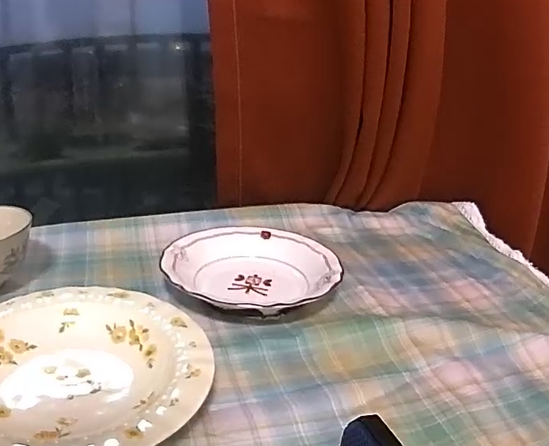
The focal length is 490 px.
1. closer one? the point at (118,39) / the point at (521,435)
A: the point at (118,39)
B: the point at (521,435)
B
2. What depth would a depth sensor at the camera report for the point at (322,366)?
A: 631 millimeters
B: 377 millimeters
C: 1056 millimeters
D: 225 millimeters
B
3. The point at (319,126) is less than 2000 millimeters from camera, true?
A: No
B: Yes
B
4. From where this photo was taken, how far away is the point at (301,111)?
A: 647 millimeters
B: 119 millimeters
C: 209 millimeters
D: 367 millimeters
A
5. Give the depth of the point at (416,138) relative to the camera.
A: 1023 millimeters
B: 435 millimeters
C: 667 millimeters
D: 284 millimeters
C
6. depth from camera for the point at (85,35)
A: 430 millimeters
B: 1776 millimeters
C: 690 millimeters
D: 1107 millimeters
C
